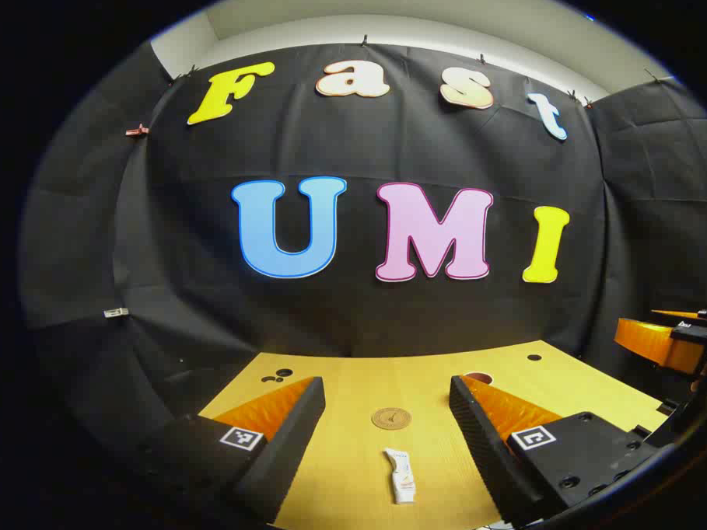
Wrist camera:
[request] If you stretched a string from pixel (187,230) straight to pixel (558,262), how long would it be? Give it in m. Round it.
[reply] Approximately 1.26 m.
[request] How far away from the viewer does pixel (558,262) sit? Give it in m. Round it.
[reply] Maybe 0.67 m.
[request] Estimate the camera's range to pixel (562,213). Give it in m. Round it.
[reply] Roughly 0.63 m.
[request] From where this photo was taken, how far away is pixel (447,401)? Give it in m. Round it.
[reply] Roughly 0.51 m from the viewpoint.
[request] Give me the range from the camera to pixel (465,367). Give it in m. Round it.
[reply] Maybe 0.66 m.
